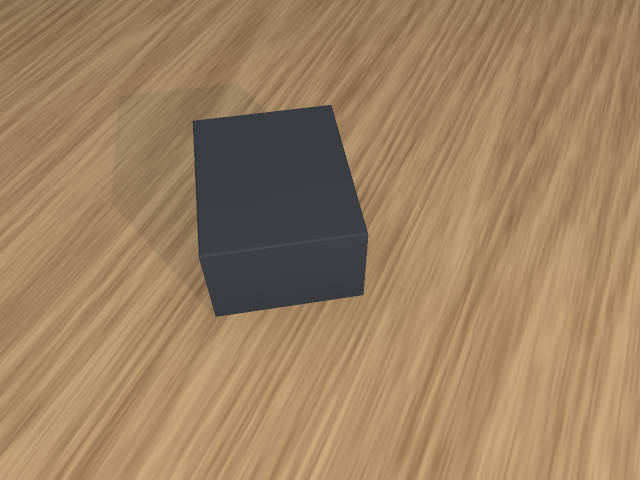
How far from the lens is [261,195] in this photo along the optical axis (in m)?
0.254

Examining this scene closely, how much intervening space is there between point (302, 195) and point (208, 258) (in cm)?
5.0

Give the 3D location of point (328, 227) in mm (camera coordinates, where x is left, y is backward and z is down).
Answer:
(-4, -242, -5)

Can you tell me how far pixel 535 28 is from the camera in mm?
418

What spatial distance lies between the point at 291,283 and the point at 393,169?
10.7cm

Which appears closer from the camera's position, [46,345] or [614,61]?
[46,345]

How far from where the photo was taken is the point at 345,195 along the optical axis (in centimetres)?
25.4

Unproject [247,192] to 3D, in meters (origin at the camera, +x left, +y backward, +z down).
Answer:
(0.032, -0.255, -0.021)

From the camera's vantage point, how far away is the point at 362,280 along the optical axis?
26.5 cm

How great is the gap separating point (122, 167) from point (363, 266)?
16.1cm

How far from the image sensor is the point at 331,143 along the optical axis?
27.5 cm

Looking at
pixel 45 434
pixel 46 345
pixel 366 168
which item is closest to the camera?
pixel 45 434

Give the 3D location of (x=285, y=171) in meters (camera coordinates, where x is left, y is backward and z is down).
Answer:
(0.016, -0.263, -0.031)

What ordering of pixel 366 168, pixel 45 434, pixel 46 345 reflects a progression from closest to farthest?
pixel 45 434
pixel 46 345
pixel 366 168

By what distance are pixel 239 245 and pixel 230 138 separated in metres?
0.066

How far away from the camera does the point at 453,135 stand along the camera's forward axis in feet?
1.138

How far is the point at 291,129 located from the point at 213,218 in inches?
2.54

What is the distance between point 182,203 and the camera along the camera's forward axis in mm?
315

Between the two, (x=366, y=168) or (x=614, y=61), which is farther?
(x=614, y=61)

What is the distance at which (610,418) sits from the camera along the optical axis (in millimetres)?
237

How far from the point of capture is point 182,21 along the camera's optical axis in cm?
43.0

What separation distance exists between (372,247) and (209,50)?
0.668 feet

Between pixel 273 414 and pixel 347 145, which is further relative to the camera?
pixel 347 145
